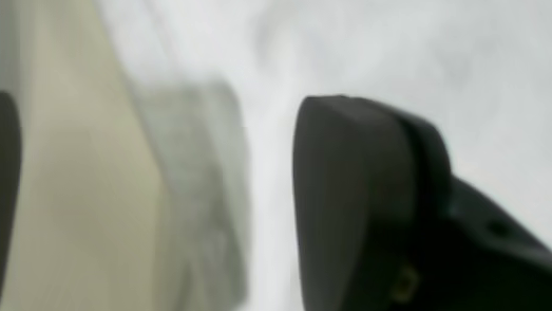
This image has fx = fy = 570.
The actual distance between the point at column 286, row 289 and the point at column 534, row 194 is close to 0.078 meters.
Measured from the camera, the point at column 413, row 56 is 0.165 meters away.
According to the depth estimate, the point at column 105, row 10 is 0.132 meters from the camera.
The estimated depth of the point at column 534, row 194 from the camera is 0.174 meters.
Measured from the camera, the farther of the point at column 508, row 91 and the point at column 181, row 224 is the point at column 508, row 91.
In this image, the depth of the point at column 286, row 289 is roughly 0.140 meters.
